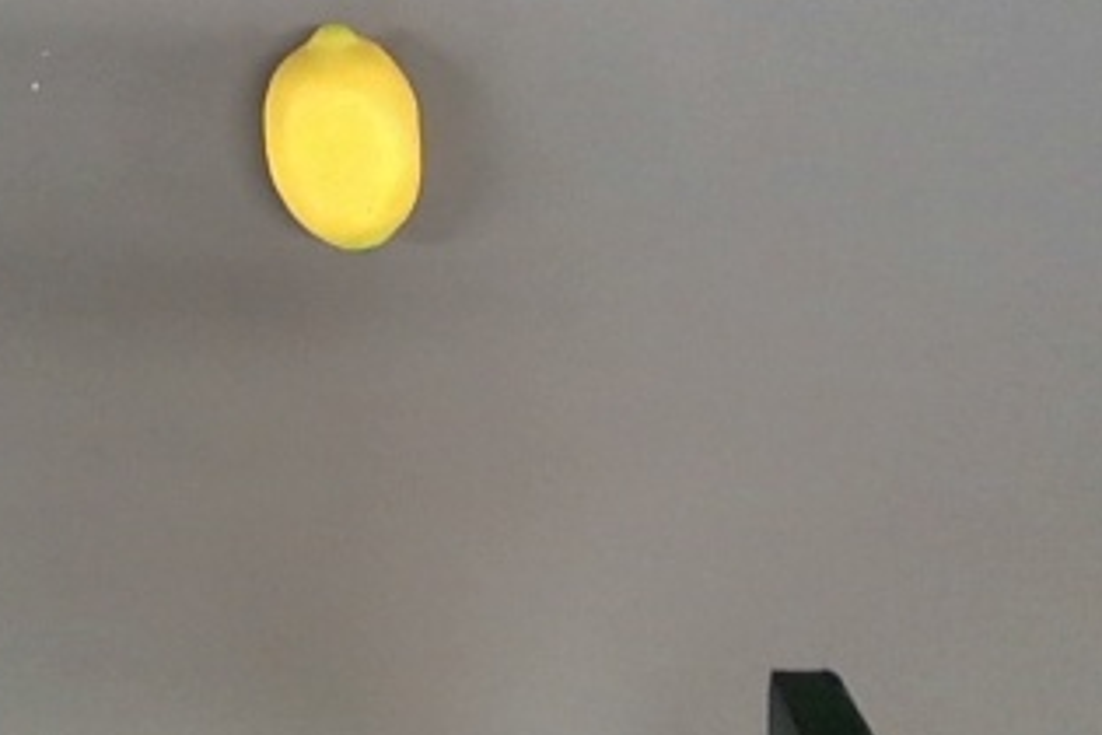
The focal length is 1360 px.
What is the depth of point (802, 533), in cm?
62.4
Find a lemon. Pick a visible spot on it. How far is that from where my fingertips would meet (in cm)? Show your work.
Where the fingertips would meet: at (370, 698), depth ~ 16.4 cm
Lemon: at (337, 96), depth ~ 52.4 cm
Forward = object depth - fingertip depth = 52.4 - 16.4 = 36.0 cm
Right of the fingertips ~ -3.7 cm
Down from the fingertips ~ -10.2 cm
Distance = sqrt(forward**2 + right**2 + down**2) = sqrt(36.0**2 + (-3.7)**2 + (-10.2)**2) = 37.6 cm
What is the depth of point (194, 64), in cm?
57.4
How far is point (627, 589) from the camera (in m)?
0.634
